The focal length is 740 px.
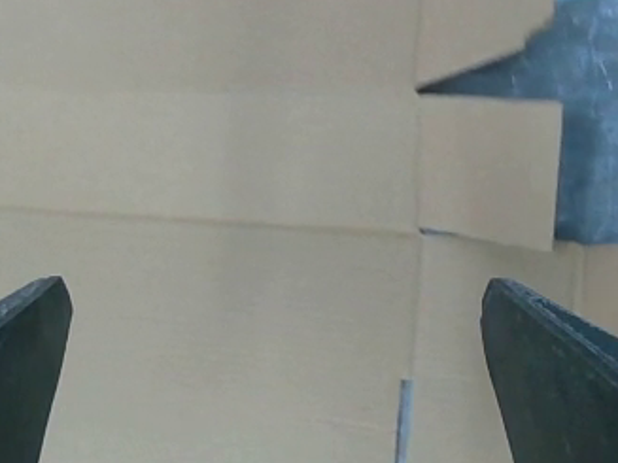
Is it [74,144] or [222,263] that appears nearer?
[222,263]

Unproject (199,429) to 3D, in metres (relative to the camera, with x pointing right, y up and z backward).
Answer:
(-0.048, -0.086, -0.326)

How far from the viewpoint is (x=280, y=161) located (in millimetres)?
333

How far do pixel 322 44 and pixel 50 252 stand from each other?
0.165m

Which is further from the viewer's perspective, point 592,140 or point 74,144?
point 74,144

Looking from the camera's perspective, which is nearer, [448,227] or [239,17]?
[448,227]

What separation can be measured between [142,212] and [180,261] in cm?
3.1

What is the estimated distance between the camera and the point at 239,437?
32.0cm

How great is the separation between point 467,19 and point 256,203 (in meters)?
0.123

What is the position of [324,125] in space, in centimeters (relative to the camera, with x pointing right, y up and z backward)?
(0.7, 4.8, -33.0)

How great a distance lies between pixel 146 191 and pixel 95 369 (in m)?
0.086

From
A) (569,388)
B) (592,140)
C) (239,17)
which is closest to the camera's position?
(569,388)

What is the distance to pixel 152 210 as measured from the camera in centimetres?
34.7

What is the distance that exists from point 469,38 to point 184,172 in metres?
0.142

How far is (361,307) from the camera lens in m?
0.314

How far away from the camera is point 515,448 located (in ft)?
0.435

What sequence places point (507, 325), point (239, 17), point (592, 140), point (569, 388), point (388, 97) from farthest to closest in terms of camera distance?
point (239, 17) > point (388, 97) > point (592, 140) > point (507, 325) > point (569, 388)

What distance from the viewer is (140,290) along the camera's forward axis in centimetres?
34.3

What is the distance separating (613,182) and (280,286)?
0.143m

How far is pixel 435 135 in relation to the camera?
31.6 cm

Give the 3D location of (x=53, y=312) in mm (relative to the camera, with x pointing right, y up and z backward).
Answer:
(-49, -16, -141)

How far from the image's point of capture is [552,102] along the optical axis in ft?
1.000

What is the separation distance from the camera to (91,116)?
363 millimetres
